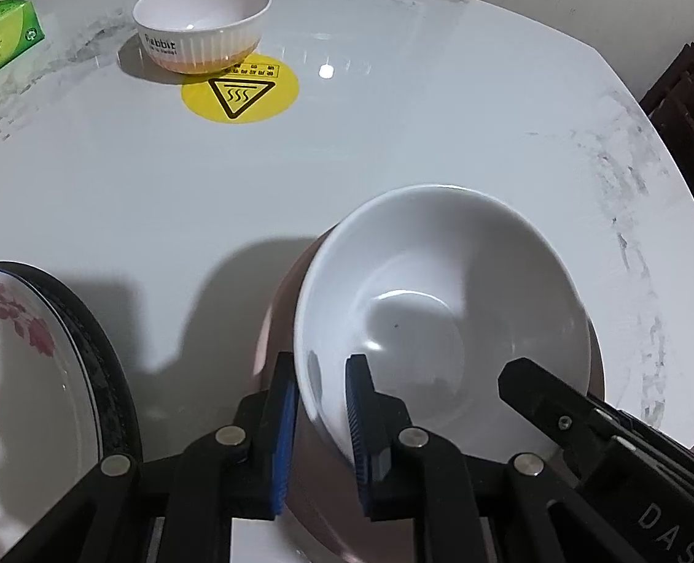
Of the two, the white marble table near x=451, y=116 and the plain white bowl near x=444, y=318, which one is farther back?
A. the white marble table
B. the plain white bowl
A
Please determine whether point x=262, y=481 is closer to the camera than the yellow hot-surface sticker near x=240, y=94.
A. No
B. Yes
B
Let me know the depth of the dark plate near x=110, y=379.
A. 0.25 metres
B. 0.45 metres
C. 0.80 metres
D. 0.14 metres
D
